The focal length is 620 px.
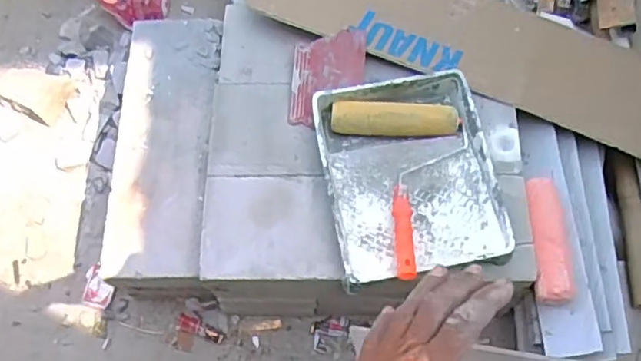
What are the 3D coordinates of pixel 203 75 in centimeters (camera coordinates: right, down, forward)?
(-25.2, -22.5, 132.5)

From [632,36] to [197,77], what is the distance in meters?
0.956

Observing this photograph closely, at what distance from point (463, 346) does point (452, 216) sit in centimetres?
65.2

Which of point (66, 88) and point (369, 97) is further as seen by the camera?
point (66, 88)

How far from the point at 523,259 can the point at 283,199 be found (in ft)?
1.466

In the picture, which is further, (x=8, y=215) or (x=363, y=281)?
(x=8, y=215)

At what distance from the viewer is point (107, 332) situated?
1338mm

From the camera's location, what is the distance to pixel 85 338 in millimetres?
1336

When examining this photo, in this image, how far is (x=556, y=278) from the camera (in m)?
1.054

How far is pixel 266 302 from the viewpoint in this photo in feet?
4.380

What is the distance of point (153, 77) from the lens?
1.326 metres

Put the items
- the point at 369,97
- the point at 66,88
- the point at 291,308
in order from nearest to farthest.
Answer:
the point at 369,97 < the point at 291,308 < the point at 66,88

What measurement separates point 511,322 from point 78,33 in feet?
4.163

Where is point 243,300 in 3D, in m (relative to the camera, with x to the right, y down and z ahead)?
(-0.167, 0.260, 1.333)

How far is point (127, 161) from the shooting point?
1.255 meters

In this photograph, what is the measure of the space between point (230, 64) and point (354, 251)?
0.467 m

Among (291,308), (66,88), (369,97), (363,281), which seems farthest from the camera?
(66,88)

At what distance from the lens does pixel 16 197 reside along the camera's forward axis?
1455mm

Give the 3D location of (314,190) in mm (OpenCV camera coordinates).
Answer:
(-11, 19, 1136)

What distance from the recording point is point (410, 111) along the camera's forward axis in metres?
1.137

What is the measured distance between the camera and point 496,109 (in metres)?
1.192

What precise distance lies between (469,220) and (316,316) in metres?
0.431

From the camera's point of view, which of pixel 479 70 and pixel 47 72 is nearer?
pixel 479 70
